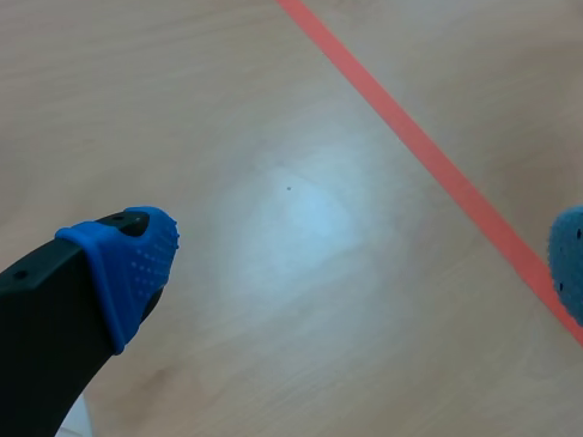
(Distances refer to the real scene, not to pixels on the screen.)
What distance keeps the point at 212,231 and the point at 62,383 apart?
19.2 cm

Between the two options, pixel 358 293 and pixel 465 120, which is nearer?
pixel 358 293

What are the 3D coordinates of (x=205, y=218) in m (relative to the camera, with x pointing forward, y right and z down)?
(0.278, -0.050, 0.000)

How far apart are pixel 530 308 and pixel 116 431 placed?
8.76 inches

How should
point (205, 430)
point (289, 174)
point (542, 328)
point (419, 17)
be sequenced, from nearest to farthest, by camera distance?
point (205, 430)
point (542, 328)
point (289, 174)
point (419, 17)

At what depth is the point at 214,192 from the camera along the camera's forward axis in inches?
11.33

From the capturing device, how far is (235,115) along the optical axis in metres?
0.32

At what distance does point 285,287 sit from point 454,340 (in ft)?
0.31

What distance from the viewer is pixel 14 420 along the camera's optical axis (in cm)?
7.4

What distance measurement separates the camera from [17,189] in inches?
11.10

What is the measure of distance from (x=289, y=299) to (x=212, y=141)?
0.12 m

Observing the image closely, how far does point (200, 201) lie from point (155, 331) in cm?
7.9

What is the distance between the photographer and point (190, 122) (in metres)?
0.32

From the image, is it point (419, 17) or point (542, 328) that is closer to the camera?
point (542, 328)

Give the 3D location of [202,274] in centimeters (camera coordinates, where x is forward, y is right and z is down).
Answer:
(26.0, -4.8, 3.0)

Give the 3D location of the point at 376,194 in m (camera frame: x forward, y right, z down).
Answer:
(0.293, 0.053, -0.015)

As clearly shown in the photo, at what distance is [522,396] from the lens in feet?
0.77

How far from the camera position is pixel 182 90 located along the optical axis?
1.079ft

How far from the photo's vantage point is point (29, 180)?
0.29 metres

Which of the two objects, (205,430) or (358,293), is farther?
(358,293)

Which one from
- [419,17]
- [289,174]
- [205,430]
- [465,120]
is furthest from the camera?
[419,17]

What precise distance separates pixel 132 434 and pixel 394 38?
32.5cm

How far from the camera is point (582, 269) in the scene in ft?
0.31
